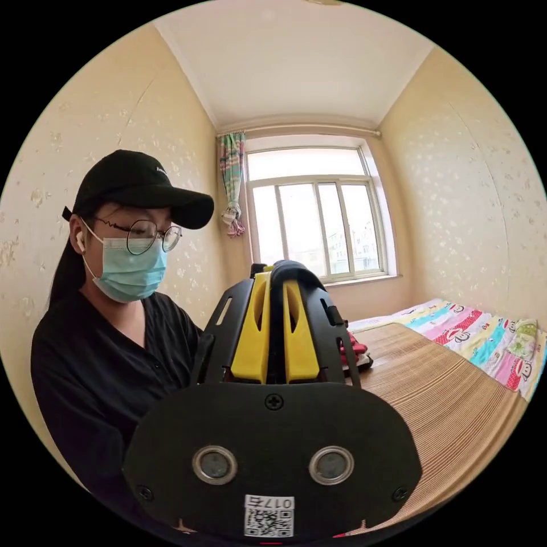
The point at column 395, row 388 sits 0.49 m from the camera.
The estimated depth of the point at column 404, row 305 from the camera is 1.59 m.
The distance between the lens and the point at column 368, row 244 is 1.87 m.
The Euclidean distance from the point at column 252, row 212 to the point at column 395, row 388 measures 2.07 m.
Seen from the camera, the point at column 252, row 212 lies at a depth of 1.86 m.
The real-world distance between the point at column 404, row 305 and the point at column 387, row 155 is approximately 2.06 m.
